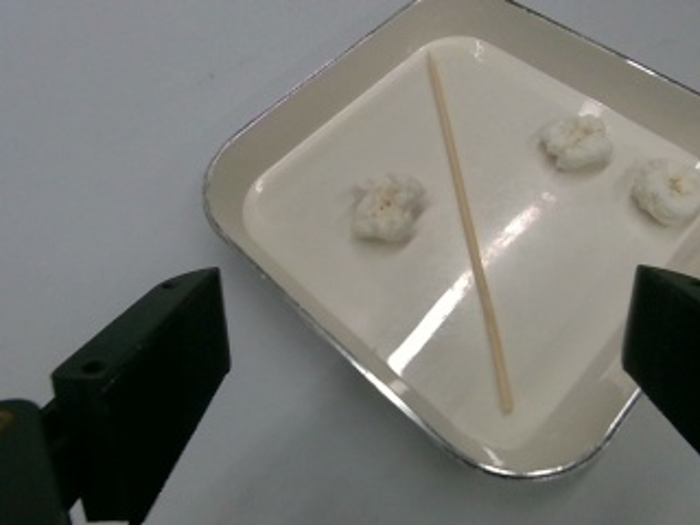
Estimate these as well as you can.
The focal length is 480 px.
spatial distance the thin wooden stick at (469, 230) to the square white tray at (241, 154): 3 inches
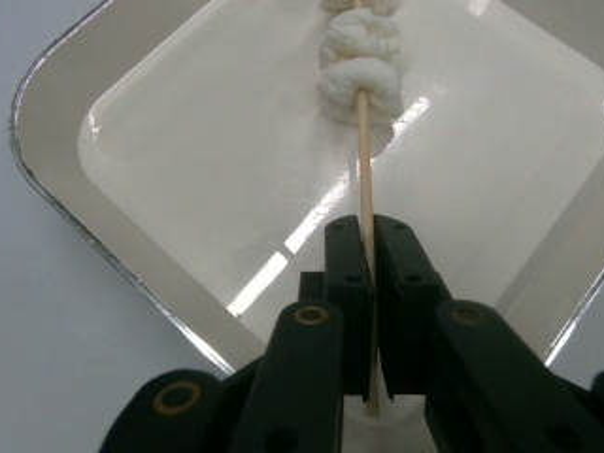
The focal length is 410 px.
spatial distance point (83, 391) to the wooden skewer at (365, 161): 4 inches
